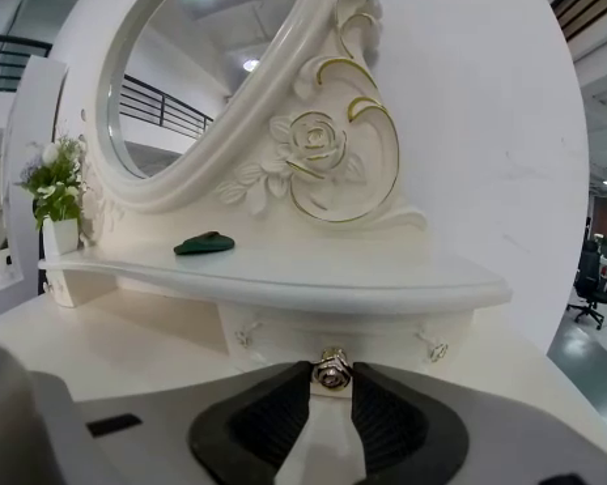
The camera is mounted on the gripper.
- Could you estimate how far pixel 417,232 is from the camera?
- approximately 19.3 centimetres
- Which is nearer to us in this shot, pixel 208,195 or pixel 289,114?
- pixel 289,114
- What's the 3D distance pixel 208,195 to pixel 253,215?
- approximately 7.0 centimetres
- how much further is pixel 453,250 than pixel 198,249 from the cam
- approximately 3.2 centimetres
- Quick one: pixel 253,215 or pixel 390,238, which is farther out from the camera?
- pixel 253,215
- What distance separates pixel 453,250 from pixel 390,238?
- approximately 8.6 centimetres
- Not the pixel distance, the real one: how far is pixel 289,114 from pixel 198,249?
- approximately 16.6 centimetres
